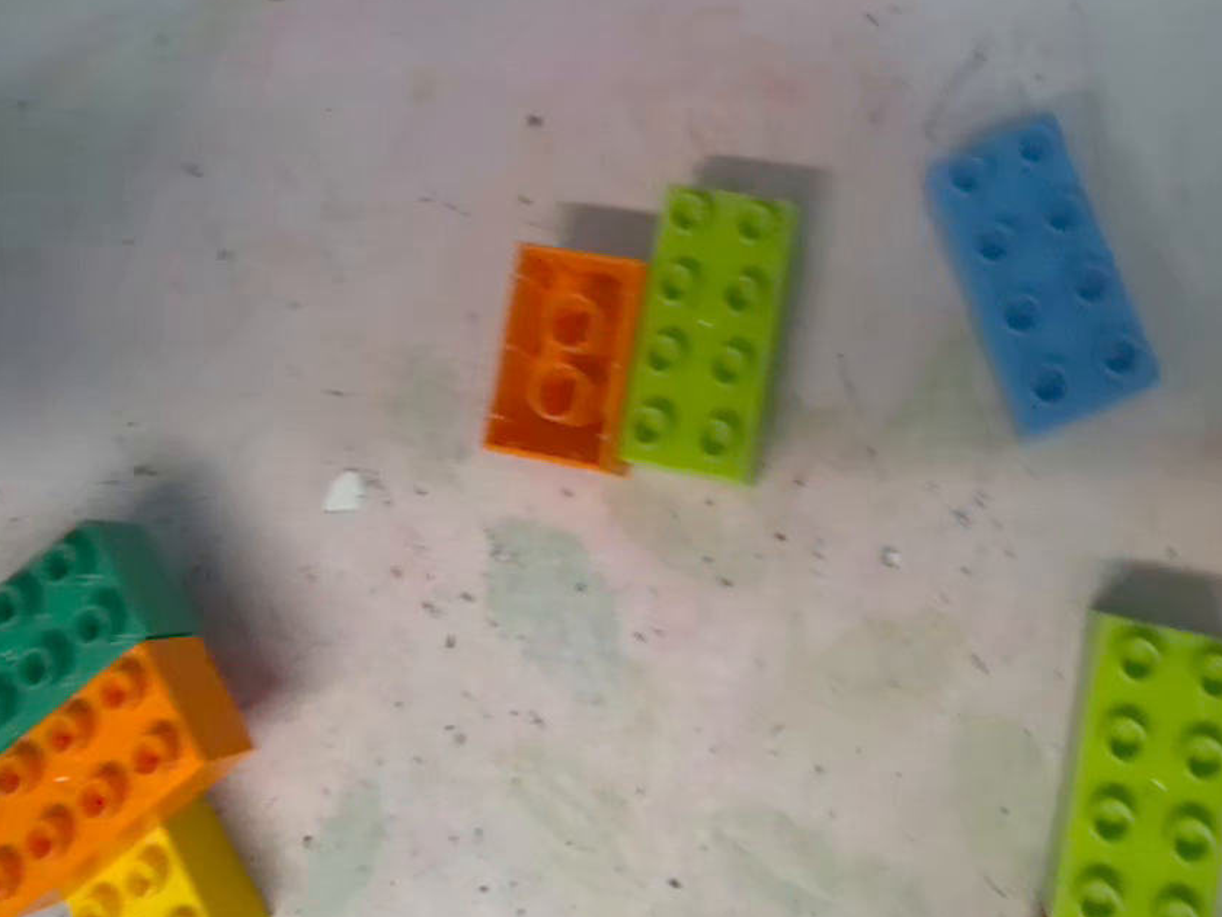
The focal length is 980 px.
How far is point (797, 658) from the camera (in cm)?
24.7
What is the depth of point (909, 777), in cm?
23.9
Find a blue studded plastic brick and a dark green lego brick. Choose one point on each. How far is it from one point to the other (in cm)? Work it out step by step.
Blue studded plastic brick: at (1016, 219), depth ≈ 22.8 cm
Dark green lego brick: at (16, 655), depth ≈ 24.7 cm
Gap in the image plane ≈ 26.6 cm
Depth gap = 24.7 - 22.8 = 1.9 cm
Straight-line distance = sqrt(gap in the image plane^2 + depth gap^2) = sqrt(26.6^2 + 1.9^2) = 26.7 cm
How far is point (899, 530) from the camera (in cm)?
24.5
